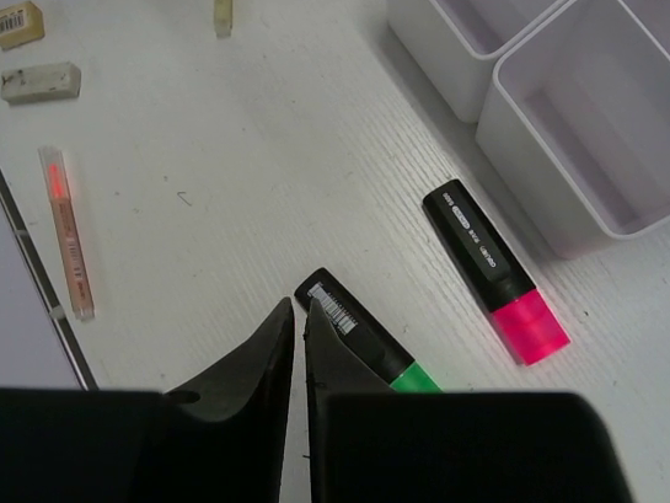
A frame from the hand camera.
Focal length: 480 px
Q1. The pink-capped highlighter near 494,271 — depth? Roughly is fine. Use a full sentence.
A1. Looking through the camera, the pink-capped highlighter near 494,271 is about 254mm away.

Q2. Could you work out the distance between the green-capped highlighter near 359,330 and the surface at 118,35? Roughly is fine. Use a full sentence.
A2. The Euclidean distance from the green-capped highlighter near 359,330 to the surface at 118,35 measures 264mm.

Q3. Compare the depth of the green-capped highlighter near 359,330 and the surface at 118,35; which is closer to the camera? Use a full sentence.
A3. Of the green-capped highlighter near 359,330 and the surface at 118,35, the camera is closer to the green-capped highlighter near 359,330.

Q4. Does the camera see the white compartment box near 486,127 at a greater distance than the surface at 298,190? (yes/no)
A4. No.

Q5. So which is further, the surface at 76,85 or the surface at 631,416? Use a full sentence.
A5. Comparing how far the surface at 76,85 and the surface at 631,416 are from the camera, the farther is the surface at 76,85.

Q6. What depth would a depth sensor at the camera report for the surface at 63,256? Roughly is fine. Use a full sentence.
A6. The estimated depth of the surface at 63,256 from the camera is 302mm.

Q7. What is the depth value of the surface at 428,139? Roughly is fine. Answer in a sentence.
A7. The distance between the camera and the surface at 428,139 comes out to 286mm.

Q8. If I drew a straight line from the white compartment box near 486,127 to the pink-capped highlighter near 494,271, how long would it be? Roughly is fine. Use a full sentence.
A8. distance from the white compartment box near 486,127 to the pink-capped highlighter near 494,271 is roughly 75mm

